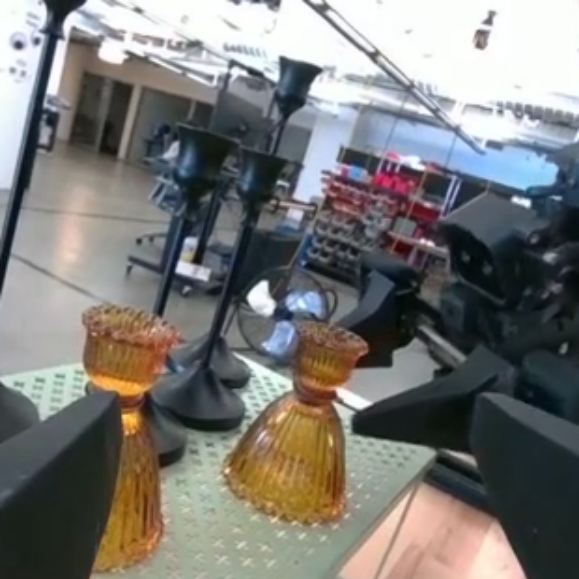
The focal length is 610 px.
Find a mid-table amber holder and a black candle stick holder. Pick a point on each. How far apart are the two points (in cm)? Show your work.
Mid-table amber holder: pixel (284, 464), depth ~ 30.3 cm
Black candle stick holder: pixel (297, 71), depth ~ 40.5 cm
Difference in the image plane ~ 23.7 cm
Depth difference = 40.5 - 30.3 = 10.2 cm
Distance = sqrt(difference in the image plane**2 + depth difference**2) = sqrt(23.7**2 + 10.2**2) = 25.8 cm
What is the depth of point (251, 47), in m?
5.35
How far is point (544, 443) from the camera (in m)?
0.09
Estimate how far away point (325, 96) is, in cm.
524.9
